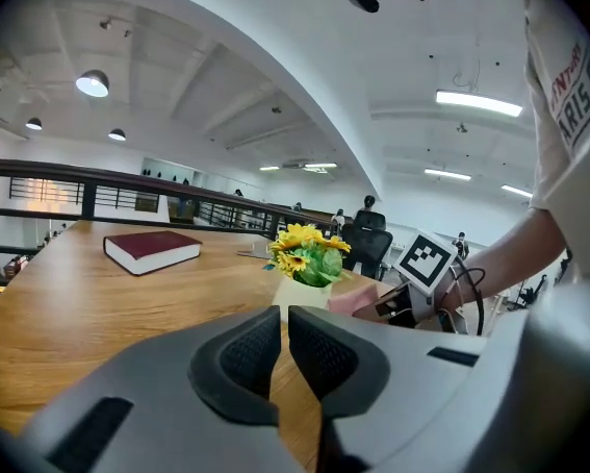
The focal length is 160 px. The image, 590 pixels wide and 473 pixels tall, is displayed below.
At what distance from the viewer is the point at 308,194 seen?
19.252 feet

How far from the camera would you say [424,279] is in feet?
0.558

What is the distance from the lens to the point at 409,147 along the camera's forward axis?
3194 mm

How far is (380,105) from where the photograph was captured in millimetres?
2308

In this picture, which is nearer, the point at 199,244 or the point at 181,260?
the point at 181,260

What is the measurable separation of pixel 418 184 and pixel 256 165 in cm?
577.1

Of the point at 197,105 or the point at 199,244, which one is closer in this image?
the point at 199,244

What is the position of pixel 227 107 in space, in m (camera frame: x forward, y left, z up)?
(3.033, 1.669, 3.217)

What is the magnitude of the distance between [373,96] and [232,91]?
287.8cm

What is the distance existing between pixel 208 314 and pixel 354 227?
1.578 metres

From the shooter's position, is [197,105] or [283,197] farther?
[283,197]

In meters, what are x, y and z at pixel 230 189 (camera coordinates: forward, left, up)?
(5.454, 2.412, 1.770)

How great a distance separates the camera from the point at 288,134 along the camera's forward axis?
12.868ft

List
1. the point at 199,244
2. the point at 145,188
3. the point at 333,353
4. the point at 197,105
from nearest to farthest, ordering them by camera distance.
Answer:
the point at 333,353, the point at 199,244, the point at 145,188, the point at 197,105

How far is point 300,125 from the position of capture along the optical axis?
3399 mm

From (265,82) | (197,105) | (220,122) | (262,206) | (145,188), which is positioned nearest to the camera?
(145,188)

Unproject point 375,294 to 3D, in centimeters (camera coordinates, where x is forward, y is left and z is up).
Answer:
(27.3, -15.1, -11.0)

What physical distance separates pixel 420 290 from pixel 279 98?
12.611 feet

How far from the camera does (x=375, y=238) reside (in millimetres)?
1471

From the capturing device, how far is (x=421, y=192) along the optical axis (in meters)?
4.201

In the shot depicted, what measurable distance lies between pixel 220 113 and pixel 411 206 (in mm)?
6322

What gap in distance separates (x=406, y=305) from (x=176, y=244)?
49.5cm

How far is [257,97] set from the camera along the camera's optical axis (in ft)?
8.647
